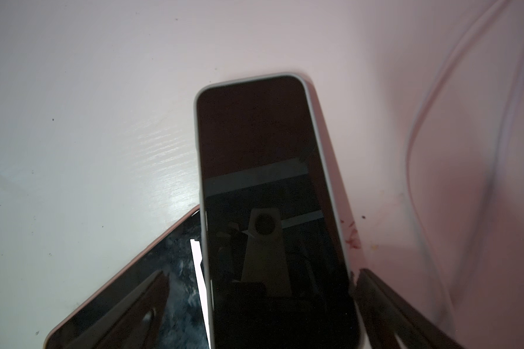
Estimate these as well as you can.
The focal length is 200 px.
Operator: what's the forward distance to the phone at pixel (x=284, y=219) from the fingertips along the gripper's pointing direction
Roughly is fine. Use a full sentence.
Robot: Looking down the gripper's axis, the fingertips are behind the phone at pixel (x=284, y=219) by 3 centimetres.
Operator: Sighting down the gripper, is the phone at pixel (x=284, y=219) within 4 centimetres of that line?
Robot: yes
